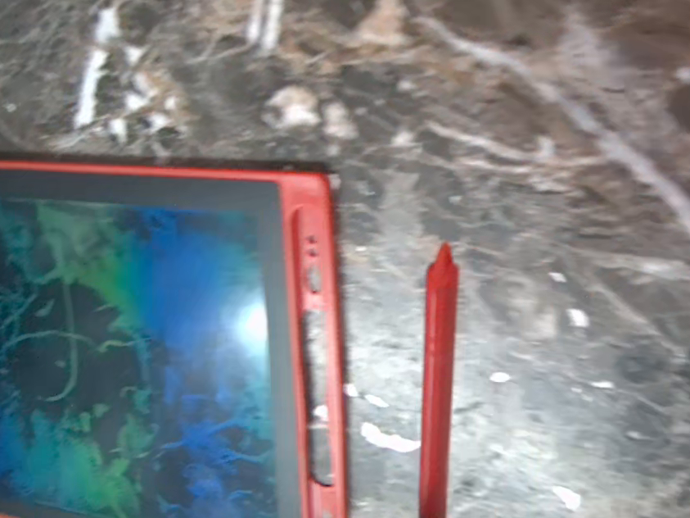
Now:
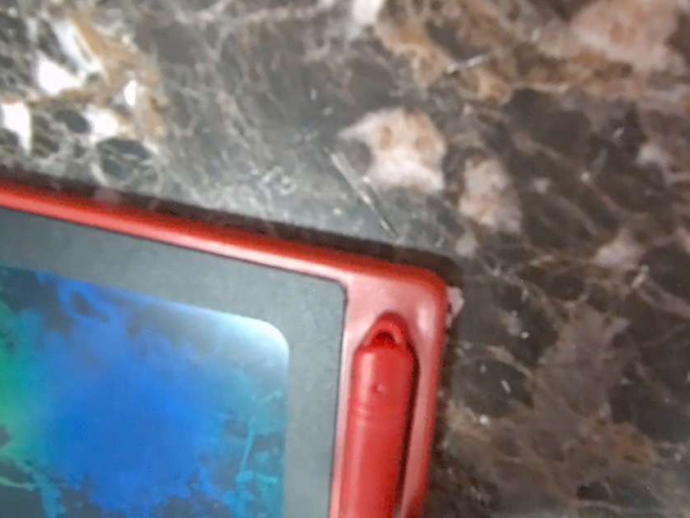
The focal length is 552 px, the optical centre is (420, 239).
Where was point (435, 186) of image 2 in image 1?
[313, 121]
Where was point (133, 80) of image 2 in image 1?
[171, 96]
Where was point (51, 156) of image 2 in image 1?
[135, 143]
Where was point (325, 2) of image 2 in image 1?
[251, 41]
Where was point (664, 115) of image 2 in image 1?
[406, 65]
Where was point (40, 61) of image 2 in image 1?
[128, 95]
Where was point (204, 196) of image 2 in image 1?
[208, 149]
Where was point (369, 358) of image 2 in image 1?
[296, 222]
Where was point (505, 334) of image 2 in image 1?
[361, 195]
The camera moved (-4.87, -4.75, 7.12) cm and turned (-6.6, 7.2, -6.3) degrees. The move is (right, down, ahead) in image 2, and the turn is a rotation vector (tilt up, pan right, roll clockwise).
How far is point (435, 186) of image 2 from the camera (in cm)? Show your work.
Match in image 1: (313, 121)
Lens distortion: small, but non-square pixels can throw off triangulation
Estimated depth: about 8.2 cm
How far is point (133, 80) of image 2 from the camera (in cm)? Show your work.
Match in image 1: (171, 96)
Lens distortion: small, but non-square pixels can throw off triangulation
Estimated depth: about 8.6 cm
